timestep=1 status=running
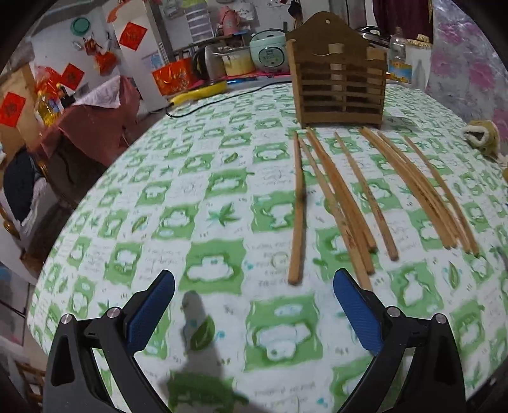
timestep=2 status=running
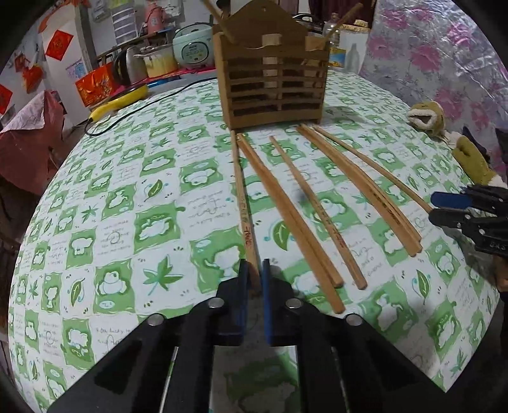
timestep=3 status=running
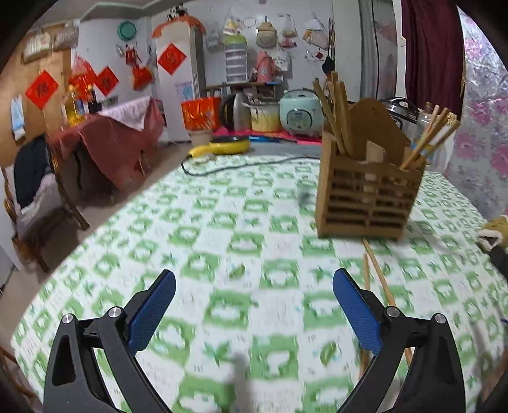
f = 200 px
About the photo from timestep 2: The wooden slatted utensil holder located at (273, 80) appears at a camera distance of twenty centimetres.
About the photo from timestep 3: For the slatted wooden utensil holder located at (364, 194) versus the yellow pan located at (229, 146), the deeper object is the yellow pan.
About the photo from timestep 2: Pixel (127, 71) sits sixty centimetres from the camera.
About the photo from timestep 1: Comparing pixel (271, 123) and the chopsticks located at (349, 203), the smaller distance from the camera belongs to the chopsticks located at (349, 203).
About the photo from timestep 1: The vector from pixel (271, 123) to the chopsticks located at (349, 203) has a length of twenty centimetres.
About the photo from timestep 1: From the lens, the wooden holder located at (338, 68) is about nineteen centimetres away.
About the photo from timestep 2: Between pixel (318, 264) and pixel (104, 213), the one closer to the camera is pixel (318, 264).
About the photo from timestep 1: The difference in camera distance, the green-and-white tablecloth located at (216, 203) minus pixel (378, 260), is six centimetres.
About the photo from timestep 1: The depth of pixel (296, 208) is sixteen centimetres.
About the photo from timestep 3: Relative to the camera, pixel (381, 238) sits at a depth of twenty-six centimetres.
